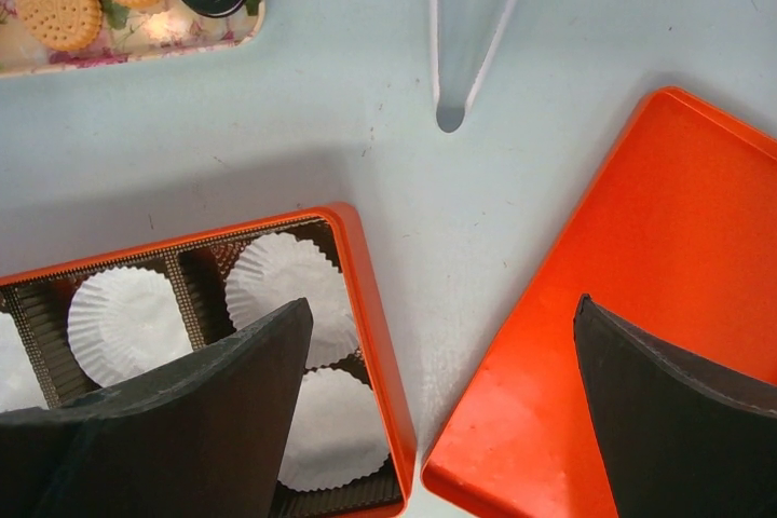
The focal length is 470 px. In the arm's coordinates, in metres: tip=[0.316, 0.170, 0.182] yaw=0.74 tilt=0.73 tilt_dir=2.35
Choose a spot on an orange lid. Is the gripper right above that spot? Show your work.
Orange lid: at (736, 253)
Spot straight below the gripper: (452, 244)
Offset right in the image ≈ 0.194 m
Offset up in the image ≈ -0.006 m
Image right, in the arm's axes = (cos(yaw), sin(yaw)) = (cos(0.74), sin(0.74)) = (0.738, 0.674)
Image up, in the arm's axes = (-sin(yaw), cos(yaw)) = (-0.674, 0.738)
Move = offset right × image right + offset up × image up = 0.194 × (0.738, 0.674) + (-0.006) × (-0.674, 0.738) = (0.147, 0.126) m
New position = tip + move = (0.316, 0.170) + (0.147, 0.126) = (0.463, 0.296) m
Length of the move = √(0.147² + 0.126²) = 0.194 m
Lined up (within 0.02 m)? 0.194 ≥ 0.02, so no
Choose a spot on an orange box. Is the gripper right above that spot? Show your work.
Orange box: at (326, 223)
Spot straight below the gripper: (452, 244)
Offset right in the image ≈ -0.076 m
Offset up in the image ≈ 0.016 m
Image right, in the arm's axes = (cos(yaw), sin(yaw)) = (cos(0.74), sin(0.74)) = (0.738, 0.674)
Image up, in the arm's axes = (-sin(yaw), cos(yaw)) = (-0.674, 0.738)
Move = offset right × image right + offset up × image up = -0.076 × (0.738, 0.674) + 0.016 × (-0.674, 0.738) = (-0.067, -0.039) m
New position = tip + move = (0.316, 0.170) + (-0.067, -0.039) = (0.249, 0.131) m
Length of the move = √((-0.067)² + (-0.039)²) = 0.078 m
Lined up (within 0.02 m)? 0.078 ≥ 0.02, so no
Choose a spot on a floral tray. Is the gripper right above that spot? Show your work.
Floral tray: at (164, 31)
Spot straight below the gripper: (452, 244)
Offset right in the image ≈ -0.184 m
Offset up in the image ≈ 0.137 m
Image right, in the arm's axes = (cos(yaw), sin(yaw)) = (cos(0.74), sin(0.74)) = (0.738, 0.674)
Image up, in the arm's axes = (-sin(yaw), cos(yaw)) = (-0.674, 0.738)
Move = offset right × image right + offset up × image up = -0.184 × (0.738, 0.674) + 0.137 × (-0.674, 0.738) = (-0.228, -0.023) m
New position = tip + move = (0.316, 0.170) + (-0.228, -0.023) = (0.088, 0.147) m
Length of the move = √((-0.228)² + (-0.023)²) = 0.229 m
Lined up (within 0.02 m)? 0.229 ≥ 0.02, so no
